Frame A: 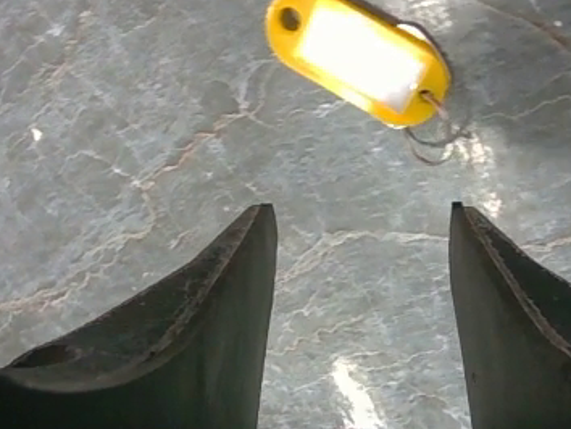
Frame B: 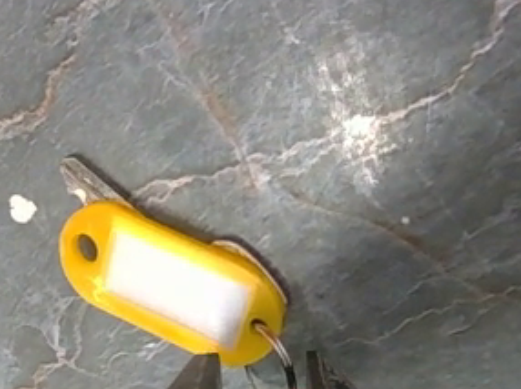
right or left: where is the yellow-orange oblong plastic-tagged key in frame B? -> left
